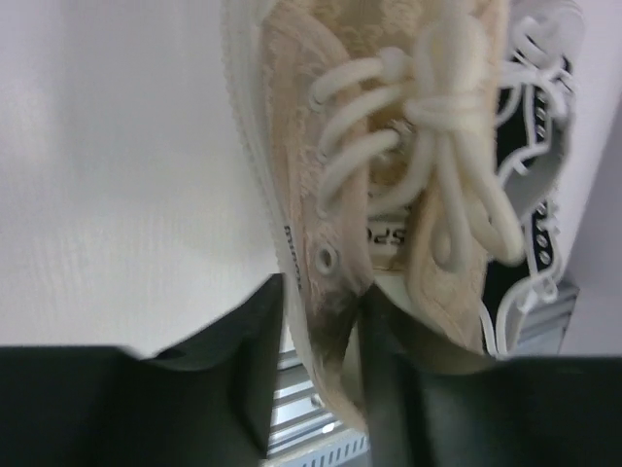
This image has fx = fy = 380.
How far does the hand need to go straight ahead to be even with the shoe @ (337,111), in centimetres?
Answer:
1.6 cm
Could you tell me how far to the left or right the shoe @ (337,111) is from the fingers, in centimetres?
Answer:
Right by 0.5 cm
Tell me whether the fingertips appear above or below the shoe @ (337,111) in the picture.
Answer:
Below
